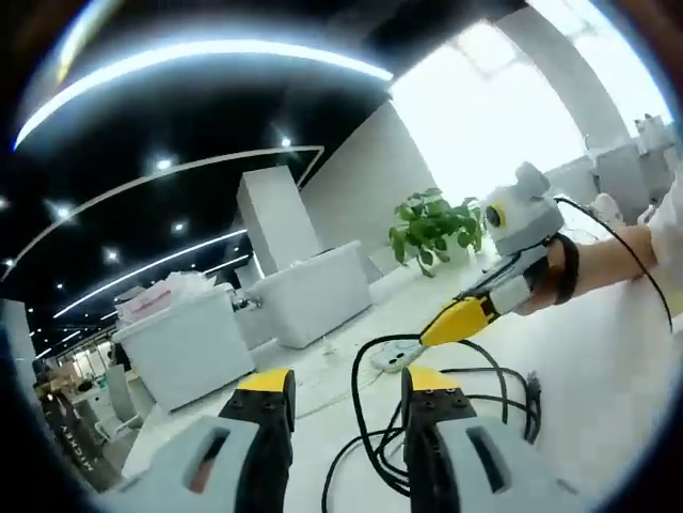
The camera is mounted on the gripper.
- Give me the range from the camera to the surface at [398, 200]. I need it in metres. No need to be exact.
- About 2.93 m.
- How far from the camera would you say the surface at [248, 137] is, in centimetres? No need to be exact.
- 240 cm from the camera.
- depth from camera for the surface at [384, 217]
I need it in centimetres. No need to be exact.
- About 321 cm.
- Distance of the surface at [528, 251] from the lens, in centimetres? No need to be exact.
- It's roughly 15 cm from the lens.
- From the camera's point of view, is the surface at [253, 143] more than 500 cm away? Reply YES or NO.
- NO
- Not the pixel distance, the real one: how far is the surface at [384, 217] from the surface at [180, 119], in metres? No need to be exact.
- Around 2.97 m, point to point.
